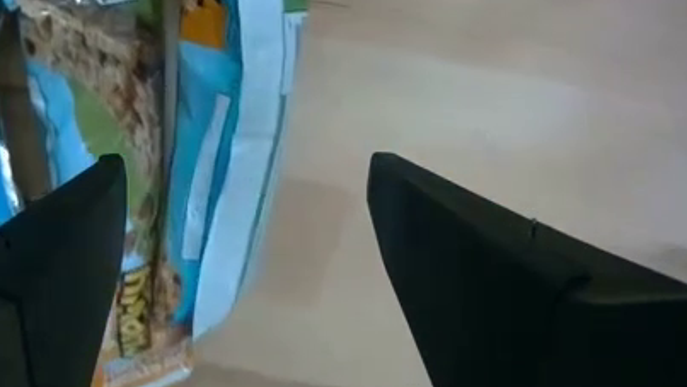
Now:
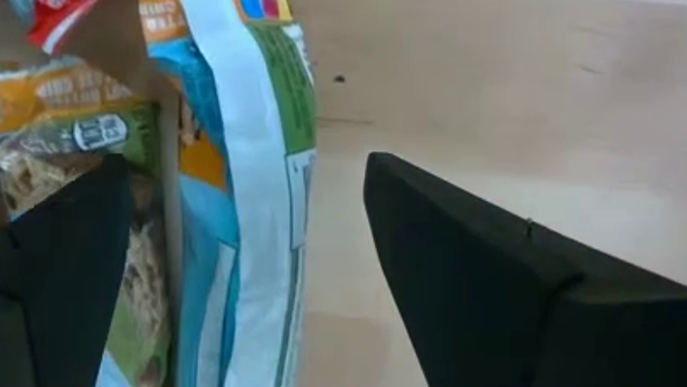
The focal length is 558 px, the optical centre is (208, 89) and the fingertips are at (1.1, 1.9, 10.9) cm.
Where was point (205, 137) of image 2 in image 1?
[209, 0]
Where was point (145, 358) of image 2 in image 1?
[142, 196]
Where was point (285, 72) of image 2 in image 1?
out of view
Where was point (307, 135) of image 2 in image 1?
out of view
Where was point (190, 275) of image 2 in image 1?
[183, 128]
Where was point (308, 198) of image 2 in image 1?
[297, 54]
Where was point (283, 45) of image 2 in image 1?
out of view
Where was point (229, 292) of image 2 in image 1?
[223, 136]
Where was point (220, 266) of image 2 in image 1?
[216, 116]
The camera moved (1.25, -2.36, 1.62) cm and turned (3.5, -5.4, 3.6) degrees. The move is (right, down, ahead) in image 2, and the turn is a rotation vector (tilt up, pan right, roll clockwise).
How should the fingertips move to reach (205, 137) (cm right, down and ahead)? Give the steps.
Match in image 1: (209, 0)
Lens distortion: small
Corrected for the turn = (209, 0) rotated by (-3.5, 5.4, -3.6) degrees = (257, 33)
Disparity in y = 33 - 137 = -104 px
Pixels from centre = 33 - 89 = -56 px
Depth = (focal length × move down - pixels from centre × move ahead) / disparity = (558 × (-2.36) - (-56) × 1.62) / (-104) = (-1316.88 - (-90.72)) / (-104) = -1226.16 / (-104) = 11.8 cm
Right of the camera = (x - centre x) × depth / focal length = (205 - 208) × 11.8 / 558 = -0.1 cm
Down from the camera = (y - centre y) × depth / focal length = (137 - 89) × 11.8 / 558 = 1.0 cm
Offset = (right, down, depth) - fingertips = (-0.1, 1.0, 11.8) - (1.1, 1.9, 10.9) = (-1.2, -0.9, 0.9) cm
Between the fingers? maybe
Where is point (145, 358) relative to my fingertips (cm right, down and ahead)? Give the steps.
Match in image 1: (142, 196)
Lens distortion: small
Corrected for the turn = (142, 196) rotated by (-3.5, 5.4, -3.6) degrees = (202, 233)
Disparity in y = 233 - 358 = -125 px
Pixels from centre = 233 - 89 = 144 px
Depth = (focal length × move down - pixels from centre × move ahead) / disparity = (558 × (-2.36) - 144 × 1.62) / (-125) = (-1316.88 - 233.28) / (-125) = -1550.16 / (-125) = 12.4 cm
Right of the camera = (x - centre x) × depth / focal length = (145 - 208) × 12.4 / 558 = -1.4 cm
Down from the camera = (y - centre y) × depth / focal length = (358 - 89) × 12.4 / 558 = 6.0 cm
Offset = (right, down, depth) - fingertips = (-1.4, 6.0, 12.4) - (1.1, 1.9, 10.9) = (-2.5, 4.1, 1.5) cm
Between the fingers? no
